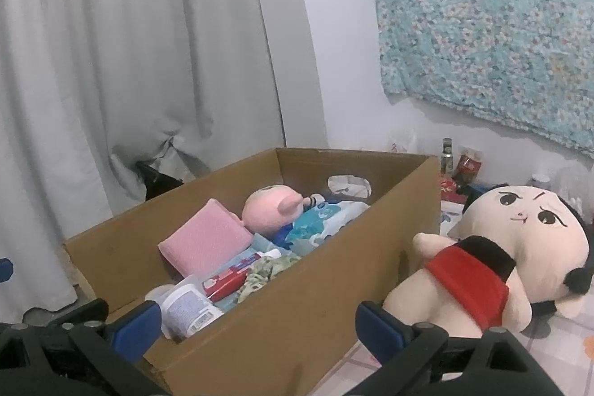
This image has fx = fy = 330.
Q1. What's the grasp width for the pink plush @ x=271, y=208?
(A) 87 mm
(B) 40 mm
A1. A

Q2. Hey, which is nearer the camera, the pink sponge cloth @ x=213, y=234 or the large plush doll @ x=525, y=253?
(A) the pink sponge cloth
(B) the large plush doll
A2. B

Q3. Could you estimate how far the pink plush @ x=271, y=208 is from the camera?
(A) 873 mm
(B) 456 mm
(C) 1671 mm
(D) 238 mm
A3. B

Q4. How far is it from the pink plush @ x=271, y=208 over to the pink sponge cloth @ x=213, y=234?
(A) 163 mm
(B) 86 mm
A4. B

